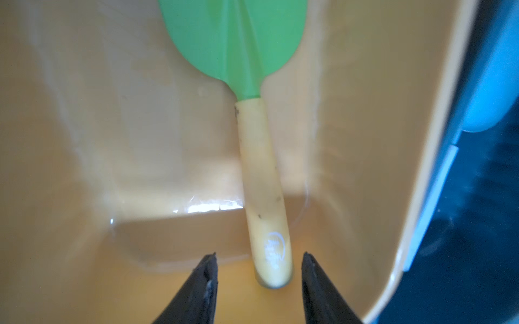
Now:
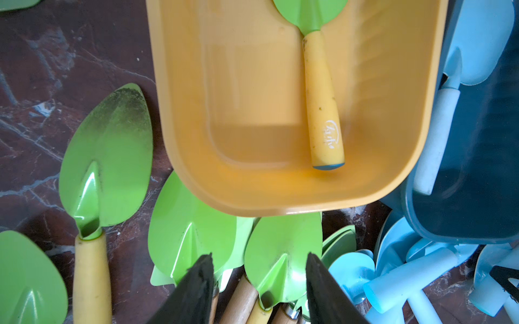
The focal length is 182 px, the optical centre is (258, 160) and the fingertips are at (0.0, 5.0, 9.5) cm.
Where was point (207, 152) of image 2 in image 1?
[113, 264]
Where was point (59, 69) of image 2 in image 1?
out of view
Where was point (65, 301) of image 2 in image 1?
out of view
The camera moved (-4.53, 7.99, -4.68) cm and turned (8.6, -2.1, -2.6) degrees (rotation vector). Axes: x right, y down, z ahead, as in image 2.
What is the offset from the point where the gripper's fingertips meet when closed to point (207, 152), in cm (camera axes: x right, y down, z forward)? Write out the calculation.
In image 1: (113, 264)
Lens distortion: small
Without the rotation = (113, 264) rotated by (-8.6, 2.1, 2.6) degrees = (104, 293)
Parallax in y = 293 - 152 = 141 px
Pixels from centre = 293 - 160 = 133 px
Depth = (focal length * move down - pixels from centre * move ahead) / parallax = (182 * 7.99 - 133 * (-4.68)) / 141 = (1454.18 - (-622.44)) / 141 = 2076.62 / 141 = 14.7 cm
Right of the camera = (x - centre x) * depth / focal length = (207 - 258) * 14.7 / 182 = -4.1 cm
Down from the camera = (y - centre y) * depth / focal length = (152 - 160) * 14.7 / 182 = -0.6 cm
Offset = (right, down, depth) - fingertips = (-4.1, -0.6, 14.7) - (0.0, 5.0, 9.5) = (-4.1, -5.6, 5.2) cm
Between the fingers? no
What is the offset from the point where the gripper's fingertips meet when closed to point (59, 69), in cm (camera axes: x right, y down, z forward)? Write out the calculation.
In image 1: out of view, so can't triangulate
Depth by eye ~ 13.6 cm
Right of the camera ~ -14.9 cm
Down from the camera ~ -6.4 cm
Offset = (right, down, depth) - fingertips = (-14.9, -6.4, 13.6) - (0.0, 5.0, 9.5) = (-14.9, -11.4, 4.1) cm
Between the fingers? no
